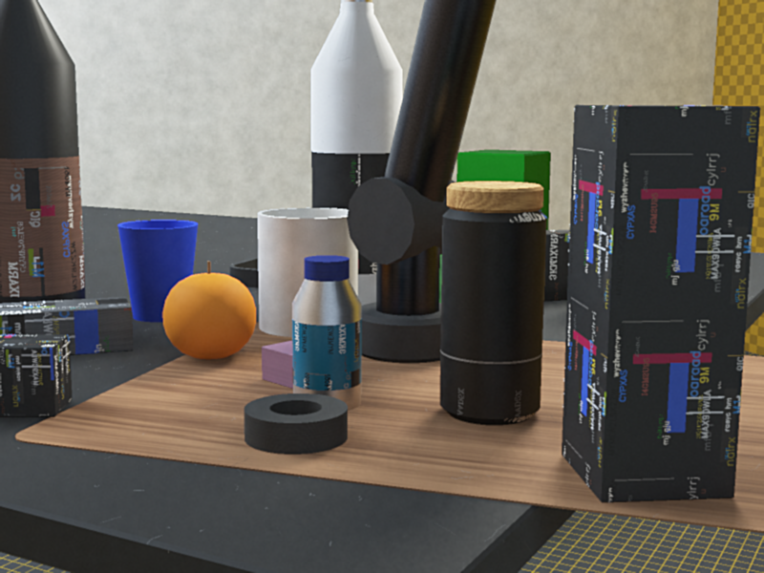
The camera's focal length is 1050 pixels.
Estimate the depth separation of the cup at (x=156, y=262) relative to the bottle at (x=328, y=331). Around 27.7 cm.
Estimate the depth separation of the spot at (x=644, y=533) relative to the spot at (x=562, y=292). Around 154.3 cm.
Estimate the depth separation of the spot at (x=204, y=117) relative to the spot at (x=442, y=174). Around 281.9 cm.
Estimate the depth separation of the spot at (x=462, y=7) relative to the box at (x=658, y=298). Around 24.1 cm.
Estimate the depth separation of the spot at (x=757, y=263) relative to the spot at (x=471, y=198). Around 71.6 cm.
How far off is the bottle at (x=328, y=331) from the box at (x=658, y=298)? Around 23.7 cm.
